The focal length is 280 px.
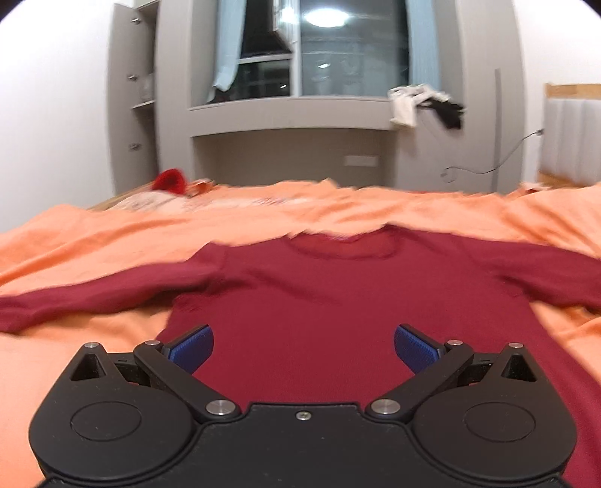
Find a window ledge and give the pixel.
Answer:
(289,103)

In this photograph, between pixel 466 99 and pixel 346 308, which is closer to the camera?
pixel 346 308

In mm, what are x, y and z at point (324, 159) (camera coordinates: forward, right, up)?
(2100, 144, 792)

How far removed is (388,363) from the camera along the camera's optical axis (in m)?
0.207

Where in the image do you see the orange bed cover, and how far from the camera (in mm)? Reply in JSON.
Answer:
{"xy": [94, 240], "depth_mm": 419}

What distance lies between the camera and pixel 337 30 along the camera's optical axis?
1.881m

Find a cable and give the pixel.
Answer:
(485,171)

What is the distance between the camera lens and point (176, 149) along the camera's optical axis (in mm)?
1638

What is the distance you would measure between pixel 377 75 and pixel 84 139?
2345mm

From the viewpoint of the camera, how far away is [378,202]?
0.603 metres

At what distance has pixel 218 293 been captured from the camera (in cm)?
30.9

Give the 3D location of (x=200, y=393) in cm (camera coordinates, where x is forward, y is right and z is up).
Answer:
(6.6, -2.8, -3.6)

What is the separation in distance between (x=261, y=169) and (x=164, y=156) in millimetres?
783

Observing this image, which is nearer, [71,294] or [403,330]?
[403,330]

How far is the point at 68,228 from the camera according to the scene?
1.416 feet

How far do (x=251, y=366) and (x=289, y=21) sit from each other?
8.252 feet

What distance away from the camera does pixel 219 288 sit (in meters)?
0.316

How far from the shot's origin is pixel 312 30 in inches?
74.06

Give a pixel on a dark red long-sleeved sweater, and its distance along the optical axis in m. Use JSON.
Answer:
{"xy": [319, 300], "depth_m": 0.298}

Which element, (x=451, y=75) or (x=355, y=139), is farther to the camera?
(x=355, y=139)

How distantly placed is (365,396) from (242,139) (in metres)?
2.218
